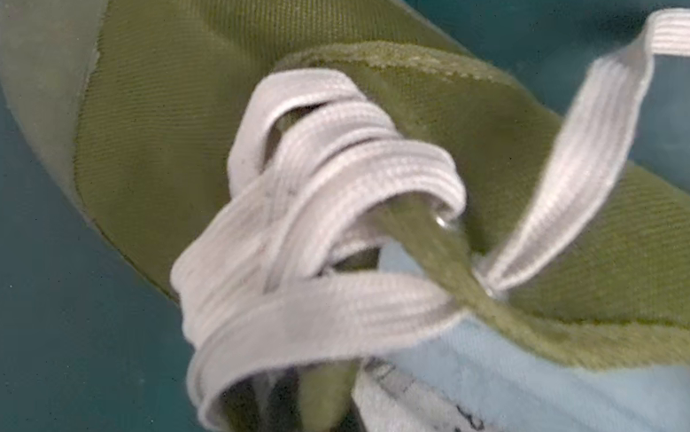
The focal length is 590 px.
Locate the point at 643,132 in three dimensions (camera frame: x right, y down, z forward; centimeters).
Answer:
(8.2, -2.3, 16.9)

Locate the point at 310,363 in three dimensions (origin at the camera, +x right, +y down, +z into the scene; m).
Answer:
(-0.005, 0.018, 0.087)

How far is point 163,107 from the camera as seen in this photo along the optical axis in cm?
16.6

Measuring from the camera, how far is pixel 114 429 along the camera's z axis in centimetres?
22.0

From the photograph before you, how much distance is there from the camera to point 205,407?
93 millimetres

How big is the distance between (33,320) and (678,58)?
21.9 cm

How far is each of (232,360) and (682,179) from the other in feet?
0.46

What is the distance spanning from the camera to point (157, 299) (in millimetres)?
204

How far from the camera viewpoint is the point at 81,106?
0.595 ft

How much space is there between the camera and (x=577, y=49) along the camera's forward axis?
164 mm

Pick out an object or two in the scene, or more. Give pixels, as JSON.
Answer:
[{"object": "pale blue insole", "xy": [615, 412]}]

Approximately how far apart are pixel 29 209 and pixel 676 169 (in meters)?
0.20

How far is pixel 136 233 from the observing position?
18.3 cm

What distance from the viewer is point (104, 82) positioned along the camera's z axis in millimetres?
175

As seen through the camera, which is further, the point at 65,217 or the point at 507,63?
the point at 65,217

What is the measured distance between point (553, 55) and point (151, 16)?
0.378 feet
